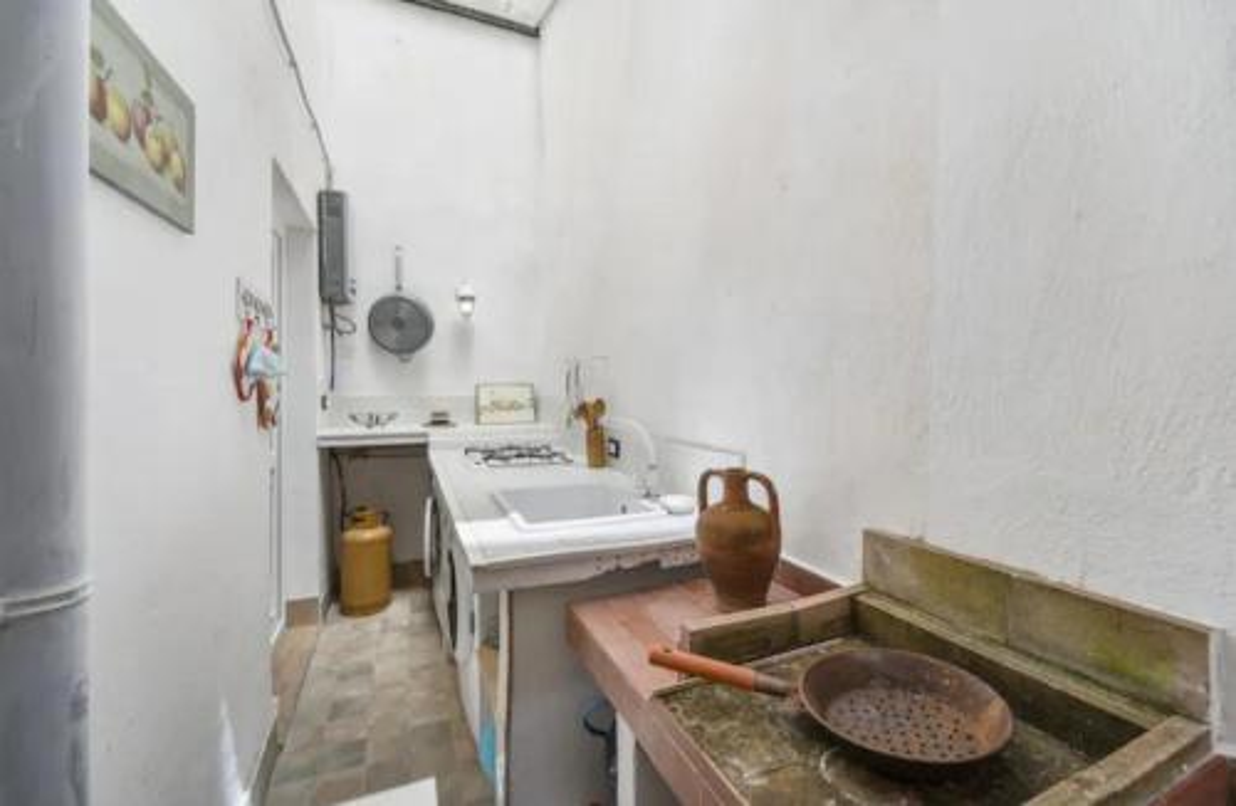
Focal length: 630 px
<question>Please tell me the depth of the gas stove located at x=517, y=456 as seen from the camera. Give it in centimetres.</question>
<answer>Depth: 258.7 centimetres.</answer>
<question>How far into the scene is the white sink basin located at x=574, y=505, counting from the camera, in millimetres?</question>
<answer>The camera is 2113 millimetres from the white sink basin located at x=574, y=505.</answer>
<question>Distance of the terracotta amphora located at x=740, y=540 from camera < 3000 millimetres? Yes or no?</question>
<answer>yes</answer>
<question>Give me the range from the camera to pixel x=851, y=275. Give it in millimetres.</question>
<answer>It's roughly 1326 millimetres from the lens.</answer>
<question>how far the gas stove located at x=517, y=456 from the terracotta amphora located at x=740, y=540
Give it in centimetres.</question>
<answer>It's about 148.6 centimetres.</answer>
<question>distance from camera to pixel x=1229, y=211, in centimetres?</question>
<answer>89.3 centimetres, roughly.</answer>
